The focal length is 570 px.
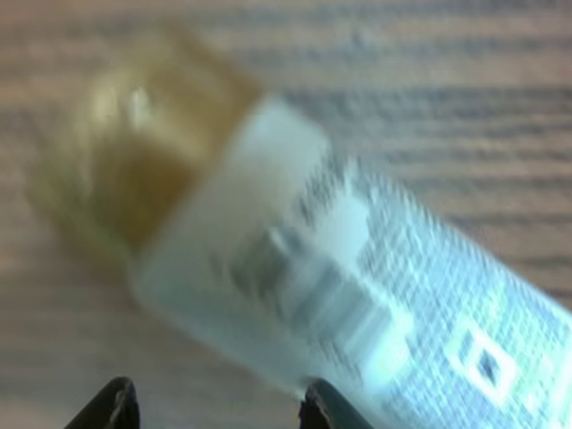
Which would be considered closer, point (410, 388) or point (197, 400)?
point (410, 388)

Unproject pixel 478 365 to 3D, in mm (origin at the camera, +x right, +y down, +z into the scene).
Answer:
(32, 25, 99)

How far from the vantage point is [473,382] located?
9.8 centimetres

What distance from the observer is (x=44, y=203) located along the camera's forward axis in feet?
0.435

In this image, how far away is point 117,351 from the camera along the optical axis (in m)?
0.138

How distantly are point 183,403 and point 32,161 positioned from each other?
72mm

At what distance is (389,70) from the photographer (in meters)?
0.142

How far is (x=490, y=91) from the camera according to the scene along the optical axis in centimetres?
14.4

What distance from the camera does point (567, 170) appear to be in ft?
0.477

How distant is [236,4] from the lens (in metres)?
0.139

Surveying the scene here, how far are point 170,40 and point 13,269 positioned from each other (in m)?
0.069

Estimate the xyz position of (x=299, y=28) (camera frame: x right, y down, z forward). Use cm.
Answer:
(0.3, -4.6, 14.0)

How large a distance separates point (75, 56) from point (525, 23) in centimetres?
11.1

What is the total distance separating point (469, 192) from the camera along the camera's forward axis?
0.144 meters

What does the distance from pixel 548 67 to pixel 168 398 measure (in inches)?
4.87

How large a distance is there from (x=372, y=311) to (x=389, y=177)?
5.4cm

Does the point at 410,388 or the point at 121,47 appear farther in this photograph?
the point at 121,47

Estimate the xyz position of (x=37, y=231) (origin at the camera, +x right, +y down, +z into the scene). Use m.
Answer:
(-0.063, 0.004, 0.136)

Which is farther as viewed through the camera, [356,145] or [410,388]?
[356,145]

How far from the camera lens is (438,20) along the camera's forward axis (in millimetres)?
142
